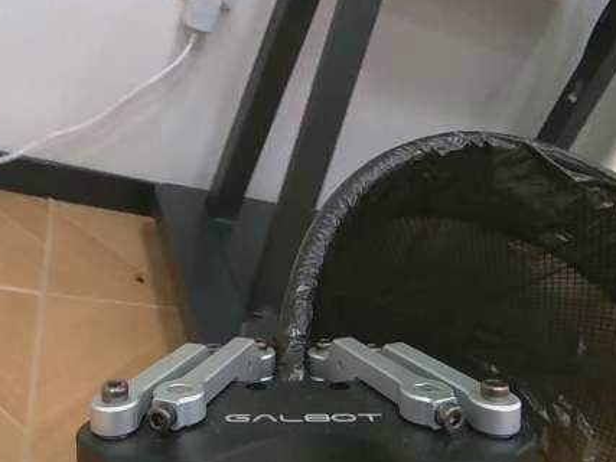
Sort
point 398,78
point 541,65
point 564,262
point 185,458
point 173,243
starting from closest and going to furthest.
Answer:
point 185,458, point 564,262, point 173,243, point 398,78, point 541,65

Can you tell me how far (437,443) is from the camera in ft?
0.422

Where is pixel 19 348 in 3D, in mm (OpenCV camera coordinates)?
(-302, 124, 576)

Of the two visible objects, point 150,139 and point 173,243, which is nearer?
point 173,243

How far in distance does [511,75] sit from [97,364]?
0.814 metres

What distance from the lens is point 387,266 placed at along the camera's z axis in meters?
0.257

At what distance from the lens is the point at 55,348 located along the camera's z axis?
0.597 meters

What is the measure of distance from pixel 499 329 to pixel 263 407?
6.58 inches

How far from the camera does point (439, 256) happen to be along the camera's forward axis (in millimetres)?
264

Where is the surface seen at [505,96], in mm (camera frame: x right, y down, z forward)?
(345, -238, 1019)

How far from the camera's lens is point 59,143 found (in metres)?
0.803

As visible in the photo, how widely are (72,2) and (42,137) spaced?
20.0 cm

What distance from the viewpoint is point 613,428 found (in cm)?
25.7

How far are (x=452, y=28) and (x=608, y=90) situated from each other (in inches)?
12.10

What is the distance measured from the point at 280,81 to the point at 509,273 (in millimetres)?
507

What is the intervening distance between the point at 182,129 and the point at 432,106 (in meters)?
0.425

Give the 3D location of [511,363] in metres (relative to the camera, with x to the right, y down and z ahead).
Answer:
(0.094, 0.061, 0.278)

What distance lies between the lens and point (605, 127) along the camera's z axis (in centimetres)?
100.2

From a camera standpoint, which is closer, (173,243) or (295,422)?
(295,422)

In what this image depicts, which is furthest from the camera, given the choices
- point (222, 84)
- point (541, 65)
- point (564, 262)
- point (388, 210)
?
point (541, 65)

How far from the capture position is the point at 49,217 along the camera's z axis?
0.794 metres

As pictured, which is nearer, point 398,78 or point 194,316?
point 194,316

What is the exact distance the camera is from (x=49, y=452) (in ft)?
1.627
